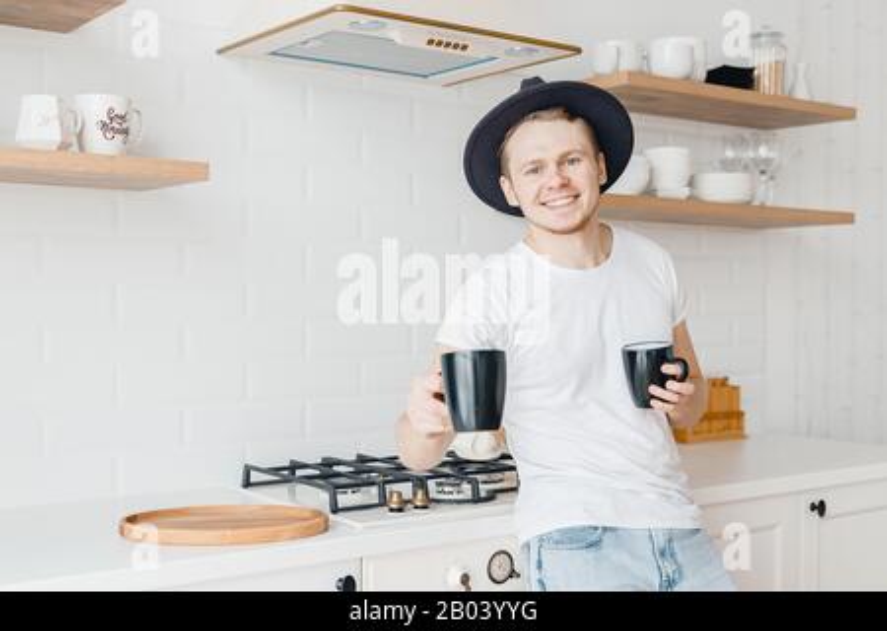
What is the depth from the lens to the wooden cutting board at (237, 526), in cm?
215.4
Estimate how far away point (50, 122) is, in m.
2.225
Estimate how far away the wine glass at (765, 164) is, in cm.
357.2
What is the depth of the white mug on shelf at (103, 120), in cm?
229.3
